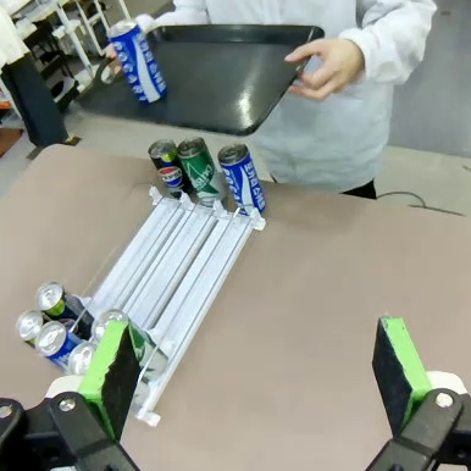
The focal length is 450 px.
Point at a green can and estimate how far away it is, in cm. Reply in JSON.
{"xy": [195, 156], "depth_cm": 73.2}
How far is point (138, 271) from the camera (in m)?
0.742
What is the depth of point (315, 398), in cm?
53.5
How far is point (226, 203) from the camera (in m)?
0.809
